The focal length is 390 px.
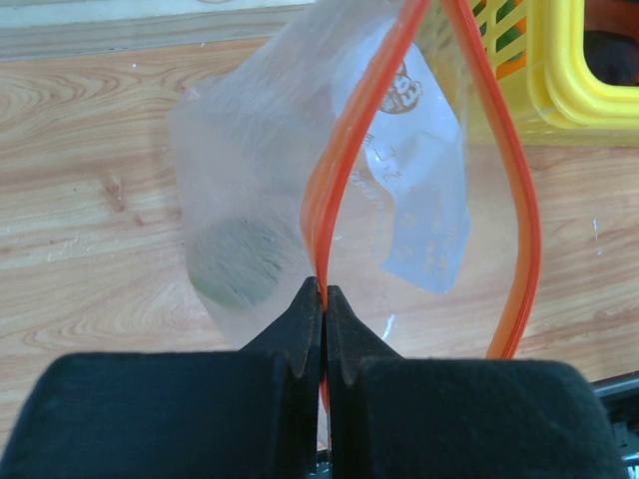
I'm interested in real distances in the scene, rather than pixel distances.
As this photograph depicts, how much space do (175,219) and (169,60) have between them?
144 mm

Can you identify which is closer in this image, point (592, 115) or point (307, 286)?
point (307, 286)

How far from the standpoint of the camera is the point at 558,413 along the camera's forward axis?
1.25 inches

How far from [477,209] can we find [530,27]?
257 mm

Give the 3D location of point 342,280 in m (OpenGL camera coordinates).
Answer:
(0.017, -0.038, -0.389)

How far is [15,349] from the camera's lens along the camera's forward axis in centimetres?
34.6

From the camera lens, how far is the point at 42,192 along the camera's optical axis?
1.123 feet

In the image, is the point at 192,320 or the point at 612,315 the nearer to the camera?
the point at 192,320

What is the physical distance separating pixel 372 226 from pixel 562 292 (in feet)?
0.76

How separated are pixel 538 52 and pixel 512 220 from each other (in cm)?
27.8

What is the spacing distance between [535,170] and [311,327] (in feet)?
1.32

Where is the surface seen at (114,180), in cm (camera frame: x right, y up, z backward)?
(-19.2, 5.7, -35.1)

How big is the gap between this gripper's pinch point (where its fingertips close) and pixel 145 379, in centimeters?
11.7

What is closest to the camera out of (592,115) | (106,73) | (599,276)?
(592,115)

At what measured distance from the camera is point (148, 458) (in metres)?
0.03

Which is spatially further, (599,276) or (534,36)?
(599,276)

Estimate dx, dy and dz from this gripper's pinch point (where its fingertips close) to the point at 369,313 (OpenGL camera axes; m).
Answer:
(0.045, -0.053, -0.246)

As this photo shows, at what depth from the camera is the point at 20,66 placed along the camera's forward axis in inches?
13.13

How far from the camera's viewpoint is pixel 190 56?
1.163ft

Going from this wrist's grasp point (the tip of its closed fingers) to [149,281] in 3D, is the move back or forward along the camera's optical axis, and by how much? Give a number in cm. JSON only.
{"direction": "forward", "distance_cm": 21.1}

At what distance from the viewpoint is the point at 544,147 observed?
1.361ft

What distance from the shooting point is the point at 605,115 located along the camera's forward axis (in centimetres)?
15.8

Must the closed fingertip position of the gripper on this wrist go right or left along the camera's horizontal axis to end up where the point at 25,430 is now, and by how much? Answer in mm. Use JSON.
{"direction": "left", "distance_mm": 23}

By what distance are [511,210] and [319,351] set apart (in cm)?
38.4

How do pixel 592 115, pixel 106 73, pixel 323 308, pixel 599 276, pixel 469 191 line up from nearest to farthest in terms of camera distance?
pixel 323 308 < pixel 592 115 < pixel 106 73 < pixel 469 191 < pixel 599 276

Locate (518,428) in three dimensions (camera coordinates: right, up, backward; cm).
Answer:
(1.6, -1.5, -3.1)

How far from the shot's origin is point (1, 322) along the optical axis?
343 mm
